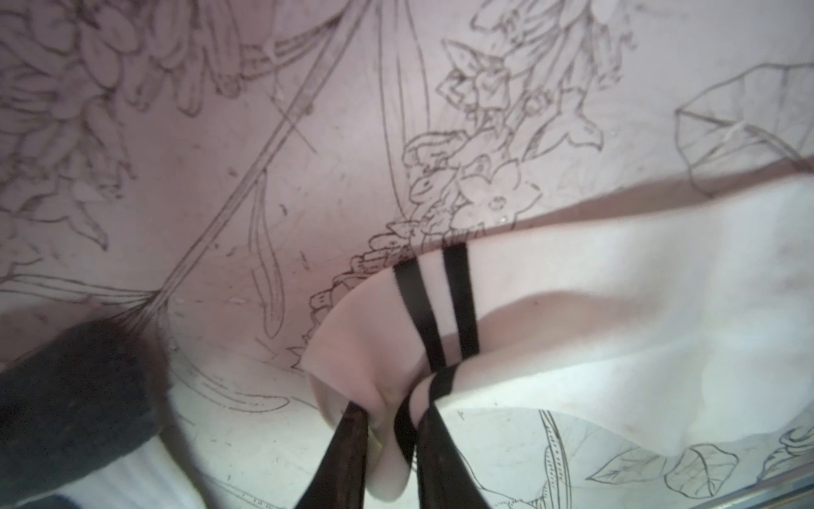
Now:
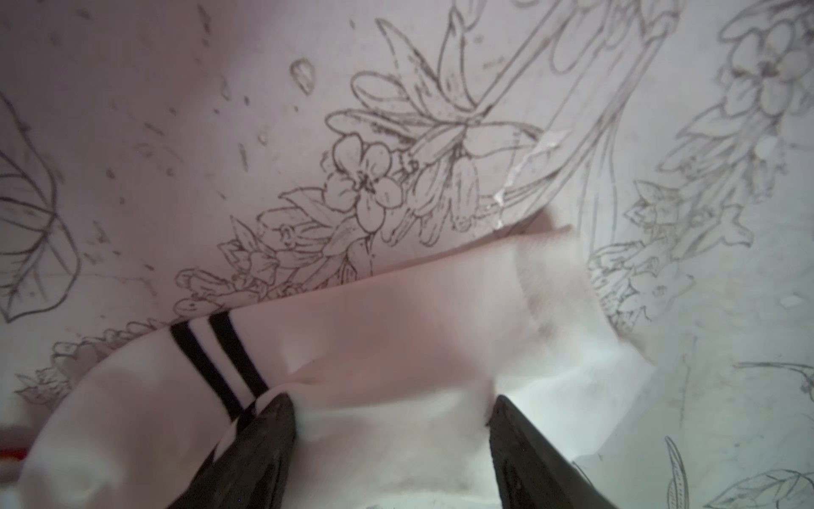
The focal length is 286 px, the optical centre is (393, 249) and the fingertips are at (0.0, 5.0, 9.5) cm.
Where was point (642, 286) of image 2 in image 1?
[476, 195]
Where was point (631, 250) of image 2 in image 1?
[453, 143]
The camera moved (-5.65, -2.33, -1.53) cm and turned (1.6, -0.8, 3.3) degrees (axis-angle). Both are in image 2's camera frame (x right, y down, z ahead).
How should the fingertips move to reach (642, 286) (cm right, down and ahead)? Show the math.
Match in image 1: (476, 195)
Lens distortion: small
Corrected for the turn = (476, 195) rotated by (-1.6, 0.8, -3.3) degrees = (477, 198)
Parallax in x = 477 - 642 = -165 px
Pixels from centre = 477 - 393 = 84 px
Depth = (focal length · move right - pixels from centre · move ahead) / parallax = (286 · (-5.65) - 84 · (-1.53)) / (-165) = (-1615.9 - (-128.52)) / (-165) = -1487.38 / (-165) = 9.0 cm
Right of the camera = (x - centre x) · depth / focal length = (642 - 393) · 9.0 / 286 = 7.8 cm
Down from the camera = (y - centre y) · depth / focal length = (286 - 249) · 9.0 / 286 = 1.2 cm
From the fingertips = (right, down, depth) - fingertips = (7.8, 1.2, 9.0) - (0.0, 5.0, 9.5) = (7.8, -3.8, -0.5) cm
If I closed now, would that point be between the fingertips? no
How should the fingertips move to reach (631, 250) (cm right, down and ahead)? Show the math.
Match in image 1: (453, 143)
Lens distortion: small
Corrected for the turn = (453, 143) rotated by (-1.6, 0.8, -3.3) degrees = (451, 148)
Parallax in x = 451 - 631 = -180 px
Pixels from centre = 451 - 393 = 58 px
Depth = (focal length · move right - pixels from centre · move ahead) / parallax = (286 · (-5.65) - 58 · (-1.53)) / (-180) = (-1615.9 - (-88.74)) / (-180) = -1527.16 / (-180) = 8.5 cm
Right of the camera = (x - centre x) · depth / focal length = (631 - 393) · 8.5 / 286 = 7.1 cm
Down from the camera = (y - centre y) · depth / focal length = (250 - 249) · 8.5 / 286 = 0.0 cm
From the fingertips = (right, down, depth) - fingertips = (7.1, 0.0, 8.5) - (0.0, 5.0, 9.5) = (7.1, -5.0, -1.0) cm
If I closed now, would that point be between the fingertips? no
